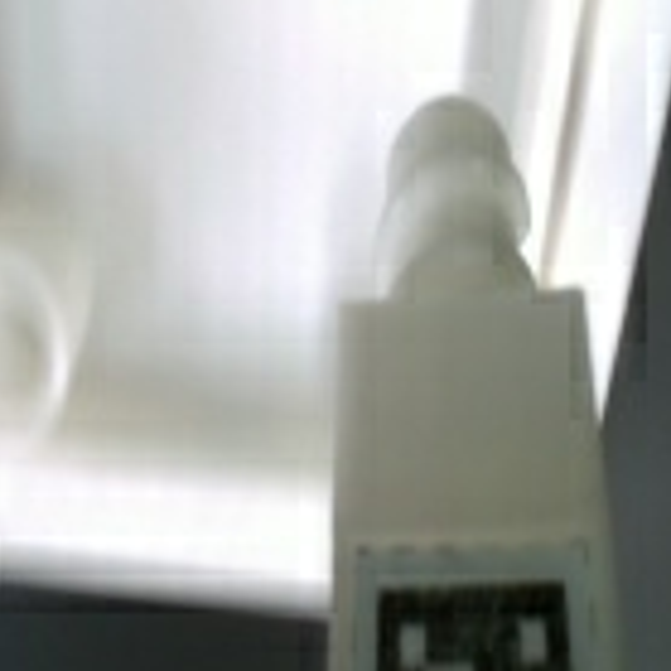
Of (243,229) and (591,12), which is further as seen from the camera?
(243,229)

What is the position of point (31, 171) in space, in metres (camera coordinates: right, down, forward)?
(-0.083, -0.025, 0.223)

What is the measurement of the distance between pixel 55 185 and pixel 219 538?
0.07m

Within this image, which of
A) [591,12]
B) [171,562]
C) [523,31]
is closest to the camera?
[591,12]

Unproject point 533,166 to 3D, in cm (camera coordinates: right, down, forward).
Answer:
(5.1, -2.5, 19.3)

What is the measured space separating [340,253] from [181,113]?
0.05 m

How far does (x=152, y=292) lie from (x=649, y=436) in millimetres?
163

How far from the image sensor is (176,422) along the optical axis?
239 mm

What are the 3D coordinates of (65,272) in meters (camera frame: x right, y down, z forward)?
(-0.073, -0.009, 0.218)

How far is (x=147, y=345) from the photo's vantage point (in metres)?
0.24

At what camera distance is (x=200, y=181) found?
0.22 metres

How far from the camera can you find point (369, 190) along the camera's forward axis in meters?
0.22

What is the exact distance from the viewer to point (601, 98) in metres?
0.18

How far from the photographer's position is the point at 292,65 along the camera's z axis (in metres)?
0.21

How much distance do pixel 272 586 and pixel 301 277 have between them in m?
0.05

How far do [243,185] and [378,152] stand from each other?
0.128 ft

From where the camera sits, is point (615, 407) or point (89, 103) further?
point (615, 407)

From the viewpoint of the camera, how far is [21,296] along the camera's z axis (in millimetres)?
216

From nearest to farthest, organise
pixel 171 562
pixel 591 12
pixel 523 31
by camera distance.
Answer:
pixel 591 12
pixel 523 31
pixel 171 562

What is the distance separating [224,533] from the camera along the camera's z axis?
0.752 ft

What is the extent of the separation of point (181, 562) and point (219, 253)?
0.05 meters

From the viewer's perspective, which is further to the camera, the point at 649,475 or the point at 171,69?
the point at 649,475

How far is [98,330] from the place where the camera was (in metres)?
0.24
